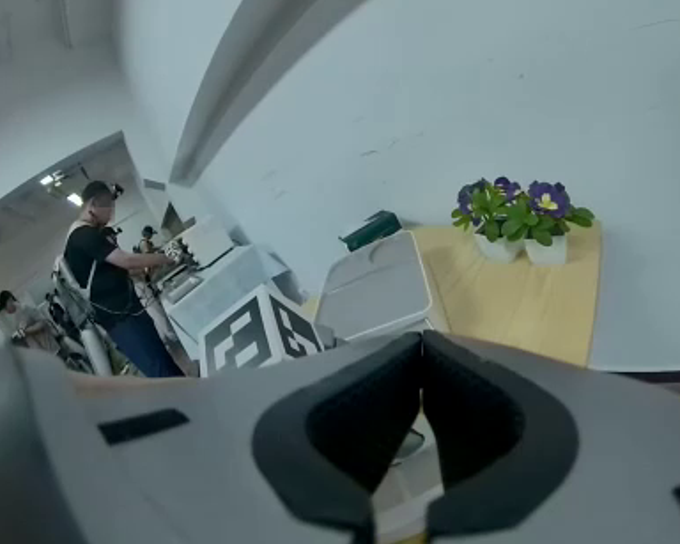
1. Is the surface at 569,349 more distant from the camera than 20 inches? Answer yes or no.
no
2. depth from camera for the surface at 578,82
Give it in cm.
around 24.4 centimeters
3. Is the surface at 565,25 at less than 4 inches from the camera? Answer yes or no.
no
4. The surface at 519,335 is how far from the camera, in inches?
around 12.1 inches
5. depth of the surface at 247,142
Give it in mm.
around 1130 millimeters
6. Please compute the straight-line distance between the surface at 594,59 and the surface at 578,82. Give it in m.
around 0.049 meters
